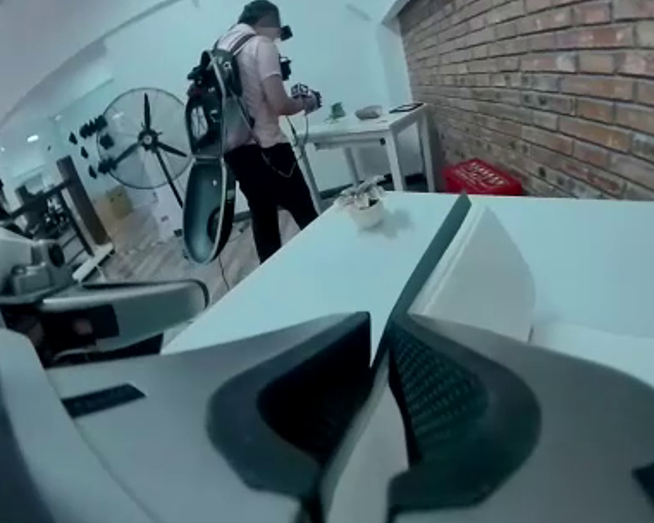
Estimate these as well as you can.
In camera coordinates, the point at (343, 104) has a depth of 184.1 centimetres.
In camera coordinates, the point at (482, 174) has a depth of 88.5 centimetres.
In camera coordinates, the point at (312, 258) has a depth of 43.6 centimetres.
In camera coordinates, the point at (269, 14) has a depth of 88.4 centimetres.
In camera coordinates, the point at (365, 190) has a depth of 40.5 centimetres.
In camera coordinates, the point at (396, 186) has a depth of 134.4 centimetres.
